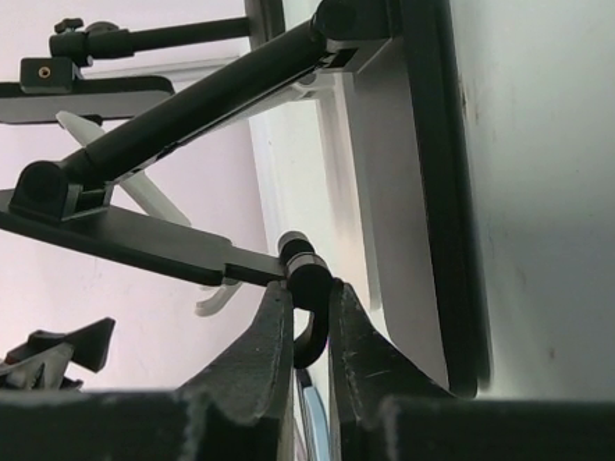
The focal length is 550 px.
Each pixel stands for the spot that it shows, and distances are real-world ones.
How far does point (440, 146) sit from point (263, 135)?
64.4cm

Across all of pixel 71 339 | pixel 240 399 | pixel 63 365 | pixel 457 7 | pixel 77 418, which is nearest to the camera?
pixel 77 418

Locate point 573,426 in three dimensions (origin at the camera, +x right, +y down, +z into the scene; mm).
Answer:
(16, 12, 32)

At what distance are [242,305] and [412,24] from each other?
1.01 meters

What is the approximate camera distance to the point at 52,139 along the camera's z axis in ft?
3.41

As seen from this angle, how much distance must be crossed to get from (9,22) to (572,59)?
766mm

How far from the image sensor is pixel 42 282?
1058 millimetres

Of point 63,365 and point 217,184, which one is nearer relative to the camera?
point 63,365

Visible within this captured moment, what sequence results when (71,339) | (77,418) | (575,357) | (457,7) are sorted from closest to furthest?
(77,418) → (575,357) → (457,7) → (71,339)

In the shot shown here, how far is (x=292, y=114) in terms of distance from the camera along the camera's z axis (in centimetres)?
43.0

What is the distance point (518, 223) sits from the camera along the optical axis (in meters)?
0.11

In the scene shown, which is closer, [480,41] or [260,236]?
[480,41]

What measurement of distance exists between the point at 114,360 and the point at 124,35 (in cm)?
81.0

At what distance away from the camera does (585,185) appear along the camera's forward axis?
8.7 centimetres

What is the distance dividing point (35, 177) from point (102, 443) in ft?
0.41

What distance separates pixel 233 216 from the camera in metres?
1.09

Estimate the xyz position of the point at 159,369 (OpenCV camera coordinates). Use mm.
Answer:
(-297, 279, 1099)

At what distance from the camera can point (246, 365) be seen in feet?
0.28

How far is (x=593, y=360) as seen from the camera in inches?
3.64

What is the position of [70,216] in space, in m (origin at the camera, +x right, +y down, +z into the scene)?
(-0.064, -0.004, 0.148)

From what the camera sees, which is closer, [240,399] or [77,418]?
[77,418]

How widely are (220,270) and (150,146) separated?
3.9cm

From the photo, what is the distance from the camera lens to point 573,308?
0.10 meters
